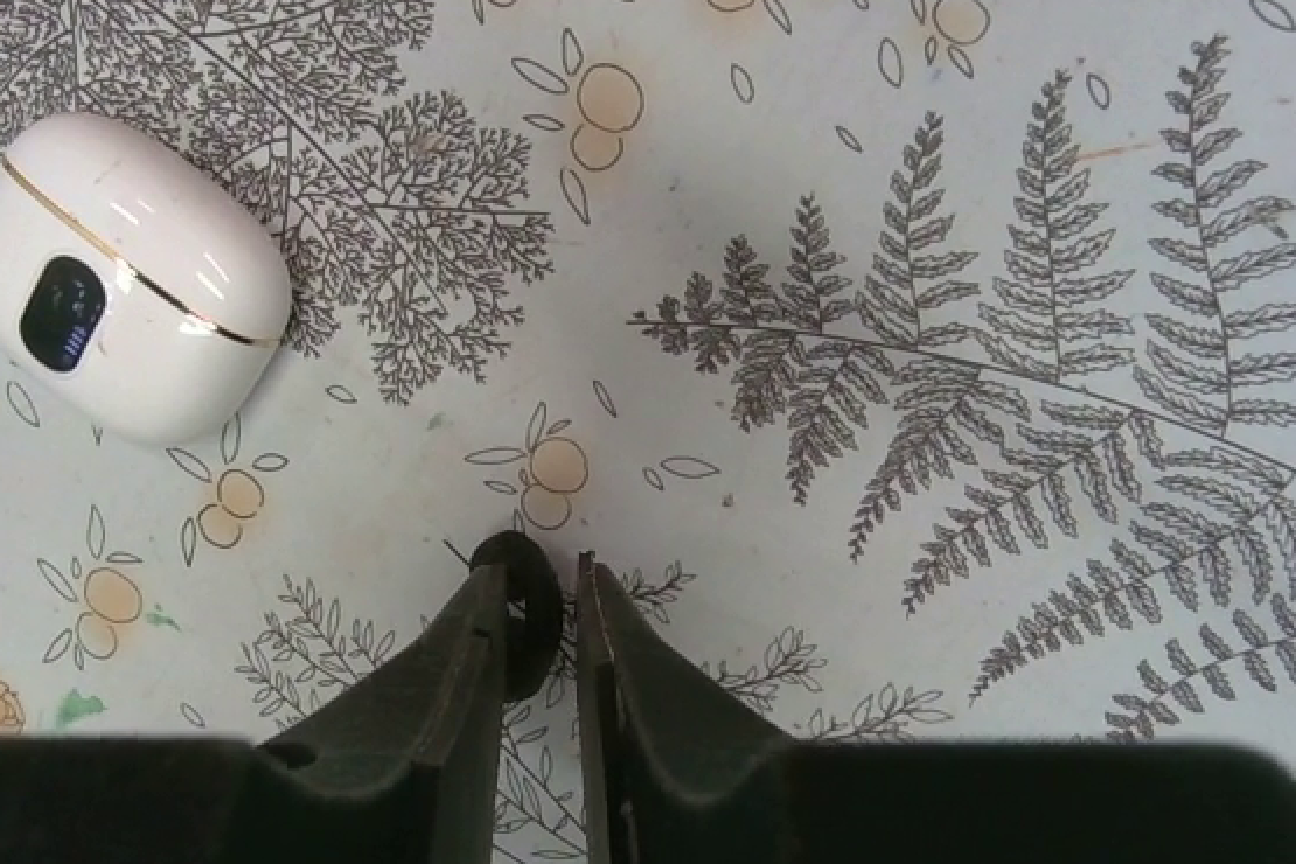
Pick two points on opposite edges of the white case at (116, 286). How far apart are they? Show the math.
True size: about 4.2 cm
Endpoints: (46, 381), (201, 174)
Apparent size = sqrt((201 - 46)^2 + (381 - 174)^2) = 259 px
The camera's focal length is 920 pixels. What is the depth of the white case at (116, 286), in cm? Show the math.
Distance from the camera = focal length * true size / apparent size = 920 * 4.2 / 259 = 14.9 cm
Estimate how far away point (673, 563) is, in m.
0.156
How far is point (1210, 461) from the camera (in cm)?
13.7
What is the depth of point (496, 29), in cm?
14.6
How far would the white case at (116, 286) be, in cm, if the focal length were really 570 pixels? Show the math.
Distance from the camera = focal length * true size / apparent size = 570 * 4.2 / 259 = 9.2 cm
